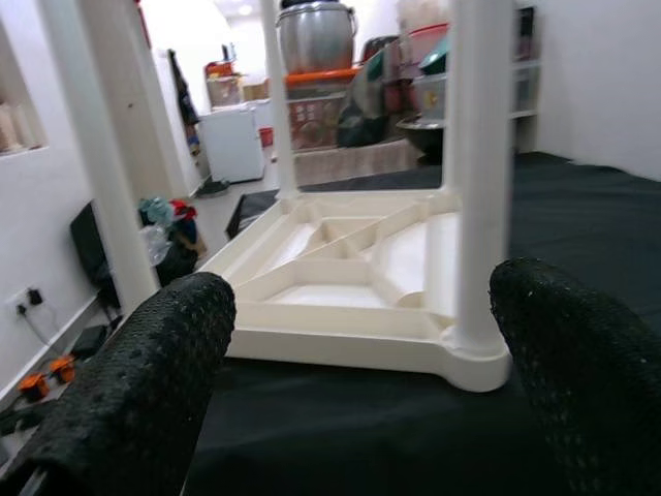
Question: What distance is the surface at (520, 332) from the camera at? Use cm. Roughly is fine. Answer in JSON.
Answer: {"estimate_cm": 9}

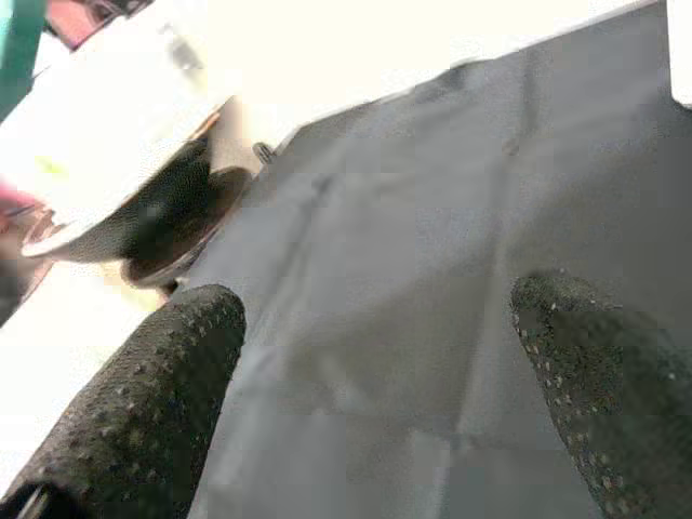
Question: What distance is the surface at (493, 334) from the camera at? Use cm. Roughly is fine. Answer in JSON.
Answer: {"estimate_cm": 23}

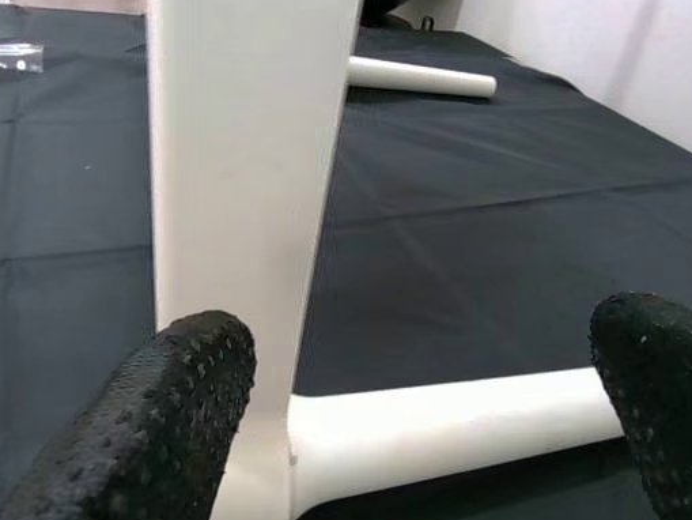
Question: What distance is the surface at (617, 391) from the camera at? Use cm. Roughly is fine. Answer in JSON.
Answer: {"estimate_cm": 9}

